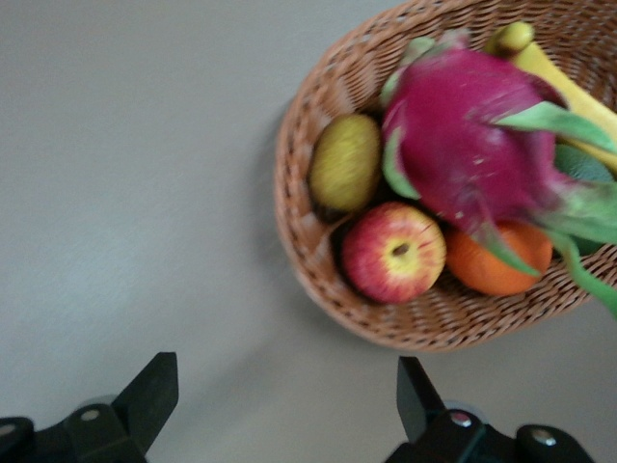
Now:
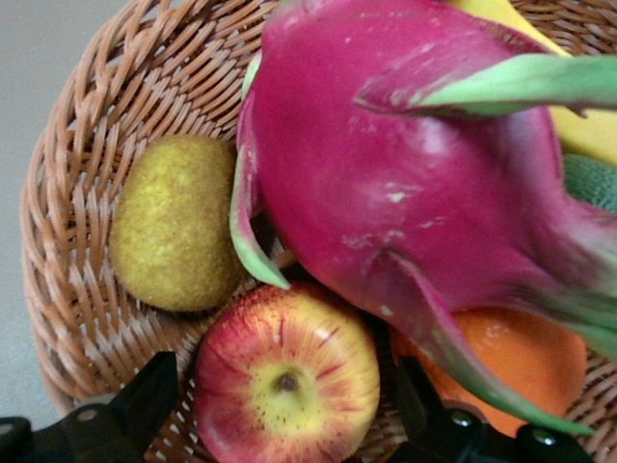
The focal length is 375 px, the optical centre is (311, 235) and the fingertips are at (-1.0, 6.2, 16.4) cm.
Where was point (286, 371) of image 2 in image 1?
[403, 243]
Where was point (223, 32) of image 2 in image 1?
[377, 56]
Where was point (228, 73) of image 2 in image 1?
[371, 78]
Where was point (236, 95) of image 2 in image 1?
[371, 92]
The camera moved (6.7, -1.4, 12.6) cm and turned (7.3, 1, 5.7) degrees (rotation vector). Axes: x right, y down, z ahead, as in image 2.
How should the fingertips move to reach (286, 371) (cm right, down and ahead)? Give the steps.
In image 1: (403, 243)
Lens distortion: small
With the camera's turn undone = (403, 243) rotated by (-7.3, -1, -5.7) degrees = (400, 282)
Parallax in x = 400 - 286 = 114 px
Pixels from centre = 400 - 311 = 89 px
Depth = (focal length · move right - pixels from centre · move ahead) / parallax = (375 · 6.7 - 89 · 12.6) / 114 = (2512.5 - 1121.4) / 114 = 1391.1 / 114 = 12.2 cm
Right of the camera = (x - centre x) · depth / focal length = (286 - 311) · 12.2 / 375 = -0.8 cm
Down from the camera = (y - centre y) · depth / focal length = (371 - 235) · 12.2 / 375 = 4.4 cm
Offset = (right, down, depth) - fingertips = (-0.8, 4.4, 12.2) - (-1.0, 6.2, 16.4) = (0.2, -1.8, -4.2) cm
Between the fingers? no
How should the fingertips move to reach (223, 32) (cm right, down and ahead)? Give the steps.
In image 1: (377, 56)
Lens distortion: small
With the camera's turn undone = (377, 56) rotated by (-7.3, -1, -5.7) degrees = (352, 107)
Parallax in x = 352 - 223 = 129 px
Pixels from centre = 352 - 311 = 41 px
Depth = (focal length · move right - pixels from centre · move ahead) / parallax = (375 · 6.7 - 41 · 12.6) / 129 = (2512.5 - 516.6) / 129 = 1995.9 / 129 = 15.5 cm
Right of the camera = (x - centre x) · depth / focal length = (223 - 311) · 15.5 / 375 = -3.6 cm
Down from the camera = (y - centre y) · depth / focal length = (32 - 235) · 15.5 / 375 = -8.4 cm
Offset = (right, down, depth) - fingertips = (-3.6, -8.4, 15.5) - (-1.0, 6.2, 16.4) = (-2.6, -14.6, -0.9) cm
Between the fingers? no
